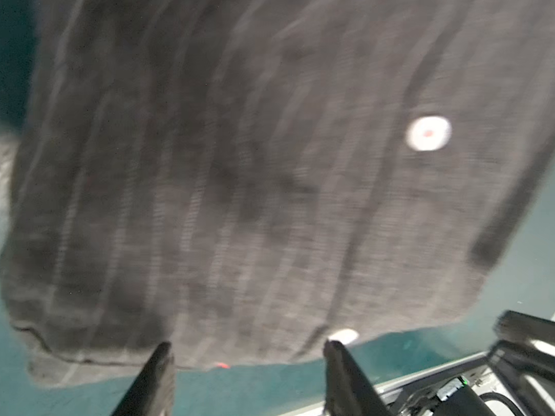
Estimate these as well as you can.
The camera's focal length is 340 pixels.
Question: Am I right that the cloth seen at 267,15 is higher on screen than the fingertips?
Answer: Yes

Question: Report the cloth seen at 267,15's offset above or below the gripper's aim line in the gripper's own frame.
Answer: Up by 0.083 m

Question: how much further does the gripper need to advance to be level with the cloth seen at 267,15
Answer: 0.023 m

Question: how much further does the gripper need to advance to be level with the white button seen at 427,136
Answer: 0.042 m

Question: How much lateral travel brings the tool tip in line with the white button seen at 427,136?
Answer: Right by 0.058 m

